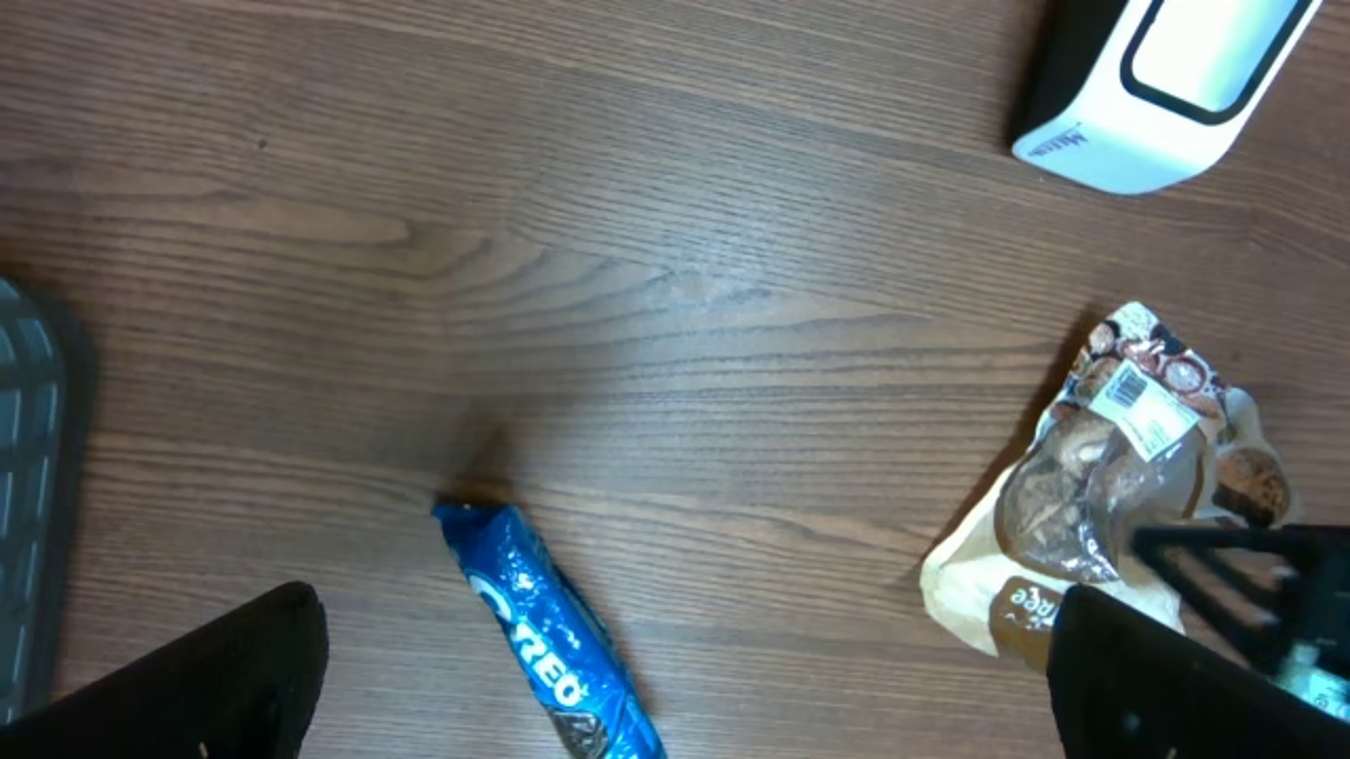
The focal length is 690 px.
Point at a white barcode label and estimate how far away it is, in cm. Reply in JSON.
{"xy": [1131, 401], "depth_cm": 39.0}
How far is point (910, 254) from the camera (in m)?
0.382
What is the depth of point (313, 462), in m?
0.341
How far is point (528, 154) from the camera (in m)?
0.341
